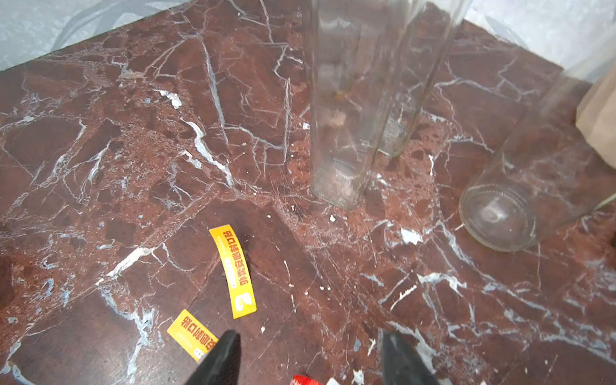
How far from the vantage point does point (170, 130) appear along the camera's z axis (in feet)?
1.115

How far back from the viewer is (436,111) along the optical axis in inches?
13.82

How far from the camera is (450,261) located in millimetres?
256

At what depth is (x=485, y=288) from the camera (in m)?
0.243

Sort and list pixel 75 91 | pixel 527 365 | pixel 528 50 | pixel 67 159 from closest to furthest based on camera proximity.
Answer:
pixel 527 365 → pixel 67 159 → pixel 75 91 → pixel 528 50

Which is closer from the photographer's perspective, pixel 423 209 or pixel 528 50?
pixel 423 209

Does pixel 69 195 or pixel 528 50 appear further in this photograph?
pixel 528 50

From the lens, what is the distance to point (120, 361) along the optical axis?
21.9 cm

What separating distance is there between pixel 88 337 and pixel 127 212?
4.31 inches

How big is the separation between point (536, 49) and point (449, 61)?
15.5 centimetres

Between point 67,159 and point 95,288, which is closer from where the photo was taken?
point 95,288

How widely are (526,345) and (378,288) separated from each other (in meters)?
0.122

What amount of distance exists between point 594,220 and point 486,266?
133mm

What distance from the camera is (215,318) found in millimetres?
233

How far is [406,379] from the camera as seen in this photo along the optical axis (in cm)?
7.4

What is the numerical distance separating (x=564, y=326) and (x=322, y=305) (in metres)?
0.203

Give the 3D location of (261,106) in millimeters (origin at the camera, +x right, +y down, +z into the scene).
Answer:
(-62, -107, 360)

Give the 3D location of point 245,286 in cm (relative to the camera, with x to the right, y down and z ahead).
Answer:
(-5.5, 7.9, 24.5)

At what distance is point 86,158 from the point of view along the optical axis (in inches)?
12.60

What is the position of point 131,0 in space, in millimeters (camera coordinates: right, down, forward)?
(-328, -333, 500)

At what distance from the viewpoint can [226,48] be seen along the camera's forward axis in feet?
1.396

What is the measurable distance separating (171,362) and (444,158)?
32.7 cm

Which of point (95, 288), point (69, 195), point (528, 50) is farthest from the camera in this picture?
point (528, 50)
